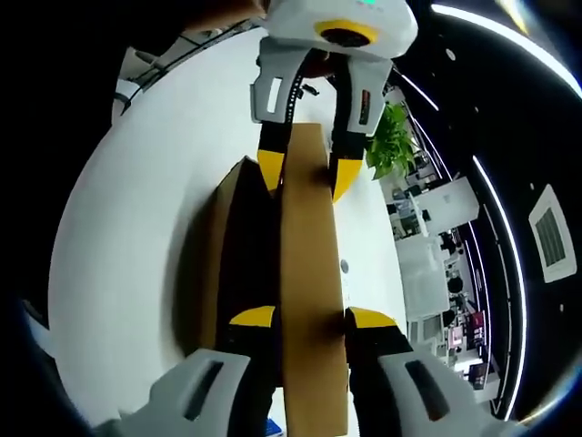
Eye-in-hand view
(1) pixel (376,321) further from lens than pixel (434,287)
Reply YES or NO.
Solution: NO
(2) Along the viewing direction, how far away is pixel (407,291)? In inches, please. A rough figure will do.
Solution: It's 37 inches away.
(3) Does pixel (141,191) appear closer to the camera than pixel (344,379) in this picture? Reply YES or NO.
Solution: NO
